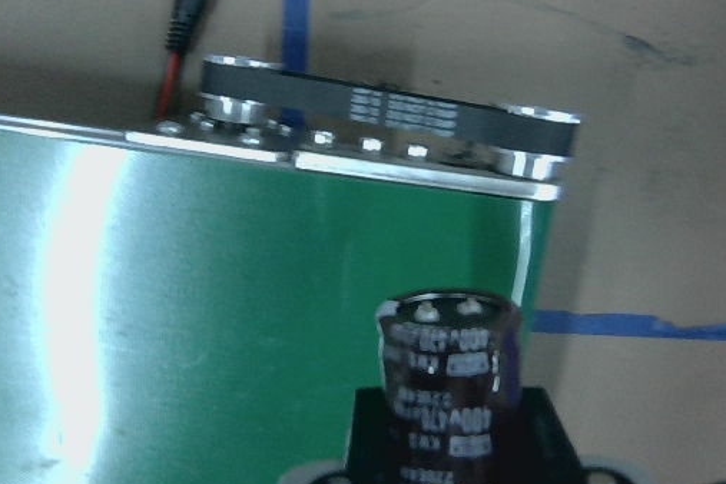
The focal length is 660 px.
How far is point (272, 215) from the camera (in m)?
0.201
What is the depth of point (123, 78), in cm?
25.8
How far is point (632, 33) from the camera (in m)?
0.258
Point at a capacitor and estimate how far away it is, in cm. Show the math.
Location: (448, 341)
Opposite edges: (388, 408), (516, 408)
Span in pixels = 516 - 388 = 128 px
True span ≈ 2.7 cm
Depth = focal length × true span / span in pixels = 660 × 2.7 / 128 = 13.9 cm
